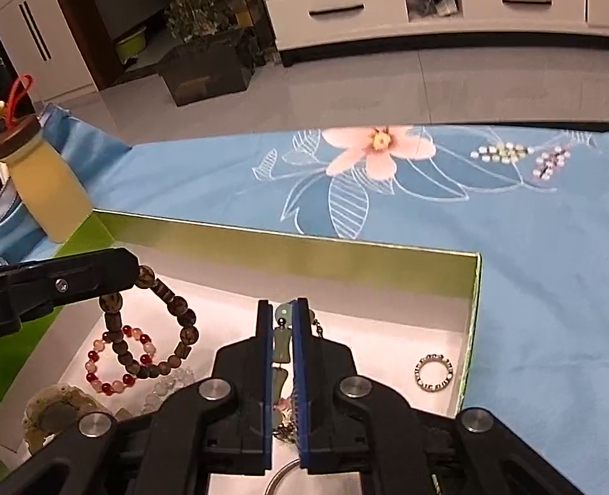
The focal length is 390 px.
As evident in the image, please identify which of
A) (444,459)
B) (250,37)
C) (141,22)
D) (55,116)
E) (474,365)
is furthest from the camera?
(141,22)

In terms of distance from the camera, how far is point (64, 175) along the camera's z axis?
367mm

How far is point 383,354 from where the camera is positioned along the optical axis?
8.95 inches

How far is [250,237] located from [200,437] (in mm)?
161

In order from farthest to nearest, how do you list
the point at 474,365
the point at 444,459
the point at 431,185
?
1. the point at 431,185
2. the point at 474,365
3. the point at 444,459

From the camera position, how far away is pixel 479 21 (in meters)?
1.34

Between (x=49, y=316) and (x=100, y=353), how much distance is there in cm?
5.0

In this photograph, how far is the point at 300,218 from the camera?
0.33 m

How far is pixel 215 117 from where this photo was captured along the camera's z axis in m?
1.53

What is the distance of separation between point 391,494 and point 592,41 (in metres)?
2.05

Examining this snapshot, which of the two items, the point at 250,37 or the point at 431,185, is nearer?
the point at 431,185

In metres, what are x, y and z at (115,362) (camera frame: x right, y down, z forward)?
(-0.140, 0.089, 0.263)

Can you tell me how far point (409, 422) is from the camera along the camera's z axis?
0.07 m

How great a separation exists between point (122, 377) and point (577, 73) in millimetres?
1771

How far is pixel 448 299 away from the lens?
0.660 feet

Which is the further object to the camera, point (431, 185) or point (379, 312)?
point (431, 185)

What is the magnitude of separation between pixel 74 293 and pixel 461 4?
1731 mm

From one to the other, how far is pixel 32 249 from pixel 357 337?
397mm

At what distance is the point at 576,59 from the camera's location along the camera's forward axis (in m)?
1.28

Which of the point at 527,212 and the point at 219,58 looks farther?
the point at 219,58

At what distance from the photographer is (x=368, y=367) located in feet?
0.73

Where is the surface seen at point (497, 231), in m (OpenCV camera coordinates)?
(0.145, -0.010, 0.270)

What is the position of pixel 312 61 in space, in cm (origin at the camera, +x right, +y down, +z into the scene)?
(4.6, -87.0, 170.2)
